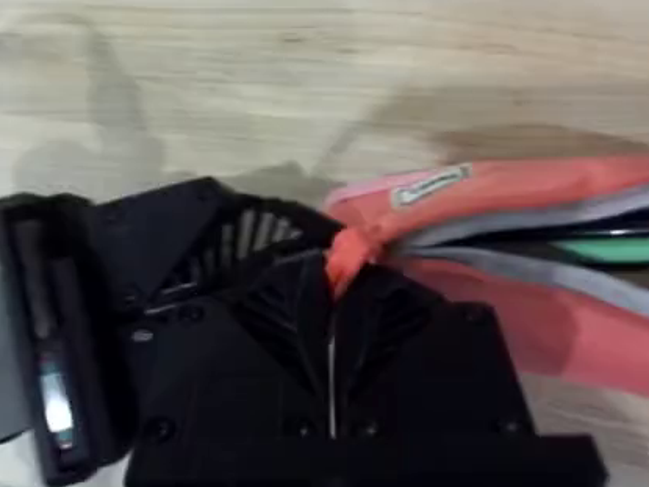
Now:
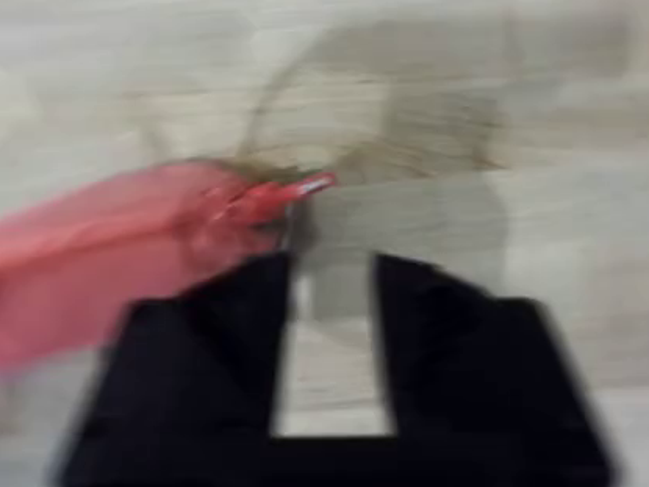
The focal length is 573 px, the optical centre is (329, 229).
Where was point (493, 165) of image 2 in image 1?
out of view
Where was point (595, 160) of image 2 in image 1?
out of view
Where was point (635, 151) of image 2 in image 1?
out of view
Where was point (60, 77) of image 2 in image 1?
[613, 9]
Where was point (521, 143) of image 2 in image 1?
out of view
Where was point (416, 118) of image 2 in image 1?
out of view
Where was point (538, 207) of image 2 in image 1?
out of view
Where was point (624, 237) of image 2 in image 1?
out of view
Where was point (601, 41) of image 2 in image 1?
out of view
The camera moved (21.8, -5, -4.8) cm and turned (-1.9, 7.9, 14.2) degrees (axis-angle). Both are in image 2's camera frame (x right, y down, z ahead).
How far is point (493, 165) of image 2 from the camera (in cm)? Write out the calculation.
In image 1: out of view, so can't triangulate
Depth by eye: about 32.5 cm
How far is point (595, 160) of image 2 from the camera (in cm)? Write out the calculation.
In image 1: out of view, so can't triangulate
Depth by eye: about 32.3 cm
